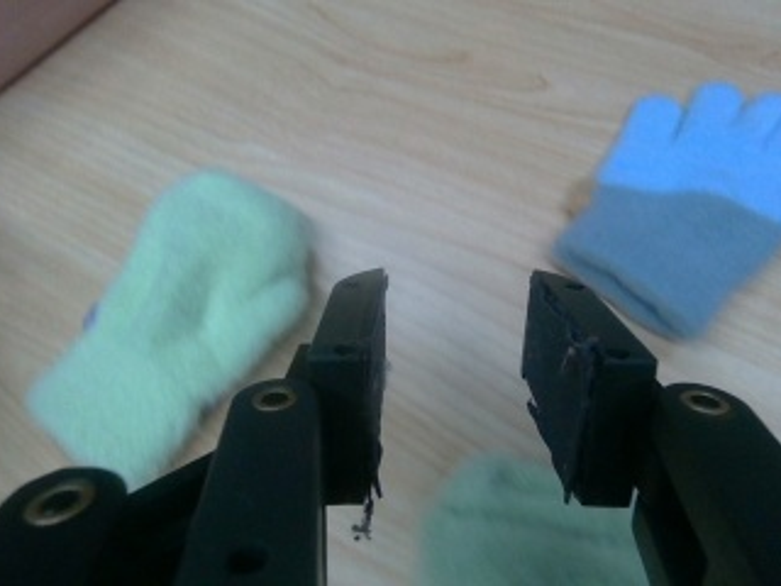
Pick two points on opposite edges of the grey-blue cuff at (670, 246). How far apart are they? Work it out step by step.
Actual span ≈ 5.8 cm
Edges: (595, 194), (731, 289)
Span in the image = sqrt((731 - 595)^2 + (289 - 194)^2) = 166 px
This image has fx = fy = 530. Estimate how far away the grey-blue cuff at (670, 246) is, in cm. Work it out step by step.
Depth = focal length * actual span / span in the image = 530 * 5.8 / 166 = 18.5 cm
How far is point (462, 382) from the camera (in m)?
0.19
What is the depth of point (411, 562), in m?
0.16
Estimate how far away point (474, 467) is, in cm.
15.4
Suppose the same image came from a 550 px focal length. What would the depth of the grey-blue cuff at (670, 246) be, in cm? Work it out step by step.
Depth = focal length * actual span / span in the image = 550 * 5.8 / 166 = 19.2 cm
